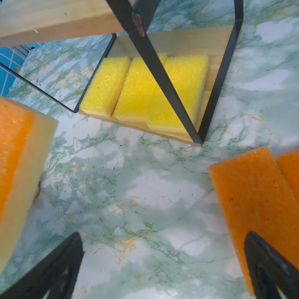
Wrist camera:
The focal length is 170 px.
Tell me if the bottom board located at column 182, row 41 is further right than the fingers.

yes

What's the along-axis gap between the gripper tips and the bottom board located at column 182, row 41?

11.5 in

